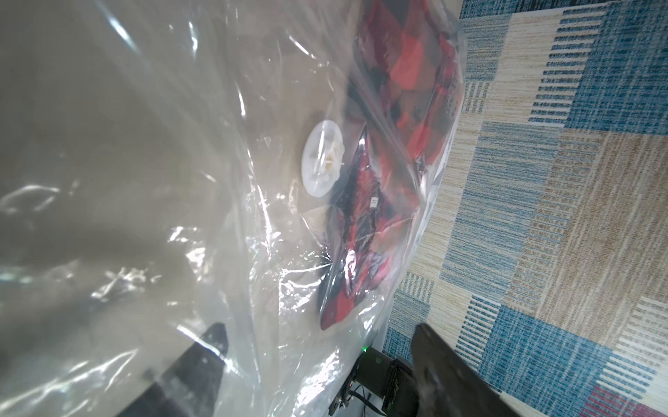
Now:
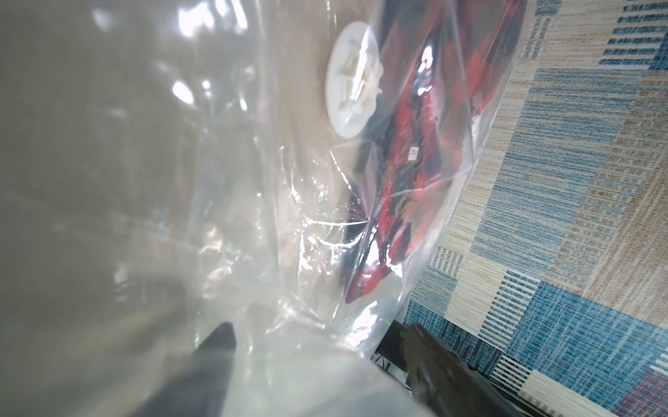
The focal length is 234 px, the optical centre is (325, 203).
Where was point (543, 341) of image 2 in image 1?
[508, 362]
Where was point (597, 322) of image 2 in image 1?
[550, 341]
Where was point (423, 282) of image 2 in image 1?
[399, 308]
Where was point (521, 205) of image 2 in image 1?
[479, 236]
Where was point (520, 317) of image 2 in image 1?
[486, 340]
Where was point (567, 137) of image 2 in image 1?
[510, 178]
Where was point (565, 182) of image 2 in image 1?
[513, 216]
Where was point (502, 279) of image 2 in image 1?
[469, 304]
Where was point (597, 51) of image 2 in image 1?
[526, 111]
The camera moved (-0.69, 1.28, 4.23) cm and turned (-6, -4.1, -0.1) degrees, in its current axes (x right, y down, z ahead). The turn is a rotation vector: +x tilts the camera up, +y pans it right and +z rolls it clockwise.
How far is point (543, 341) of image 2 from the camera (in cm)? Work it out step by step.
In image 1: (508, 362)
Lens distortion: small, but non-square pixels can throw off triangulation
Depth ≈ 53.0 cm
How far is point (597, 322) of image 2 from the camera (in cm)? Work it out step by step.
In image 1: (550, 341)
Lens distortion: small, but non-square pixels can throw off triangulation
Depth ≈ 47.0 cm
